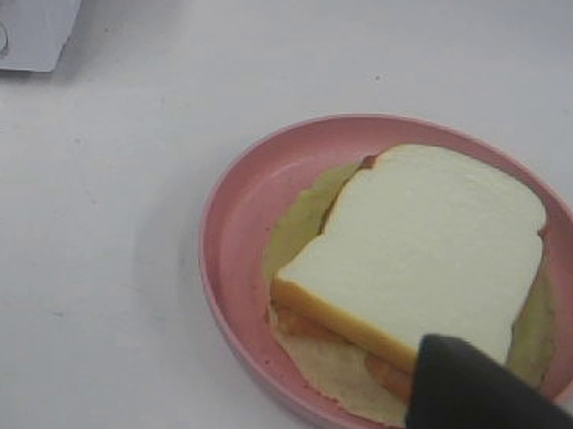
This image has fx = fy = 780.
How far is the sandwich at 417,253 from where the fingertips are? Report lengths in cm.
28.7
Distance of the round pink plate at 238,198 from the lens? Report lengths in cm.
45.1
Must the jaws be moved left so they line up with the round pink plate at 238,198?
nope
